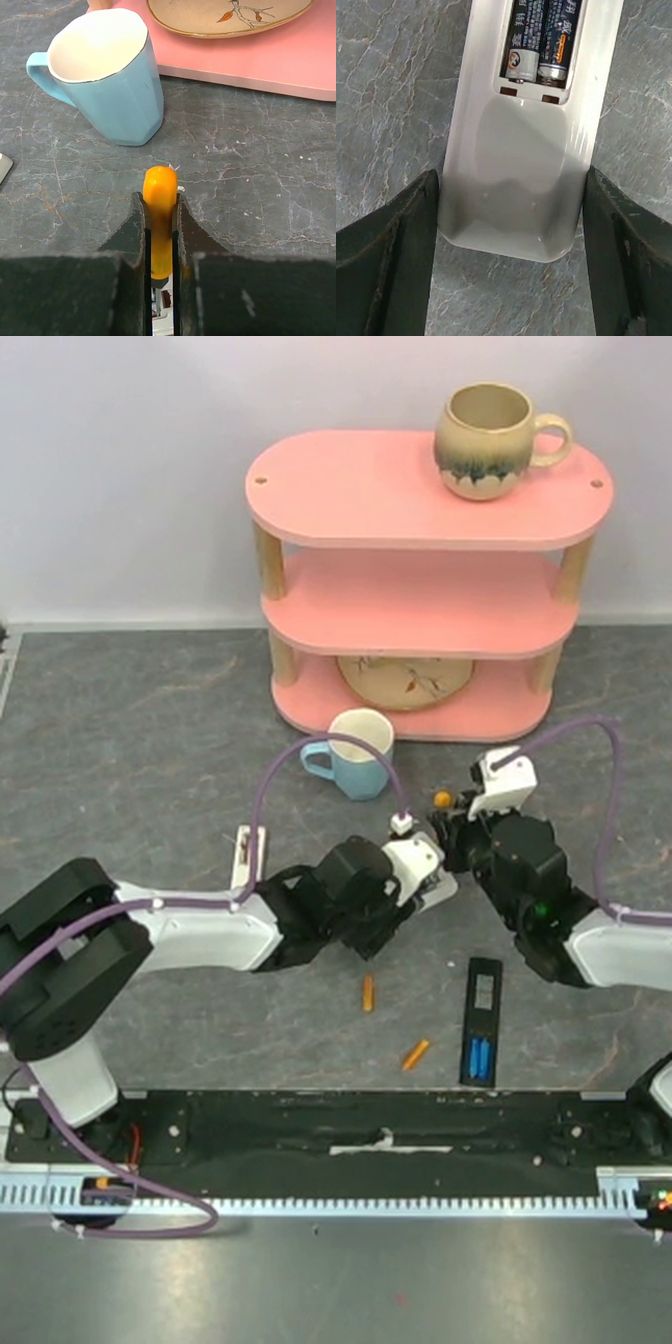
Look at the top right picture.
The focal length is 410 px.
[request] Is the white remote control seen at (533, 87) within a radius of 20 mm around the gripper fingertips?
[reply] no
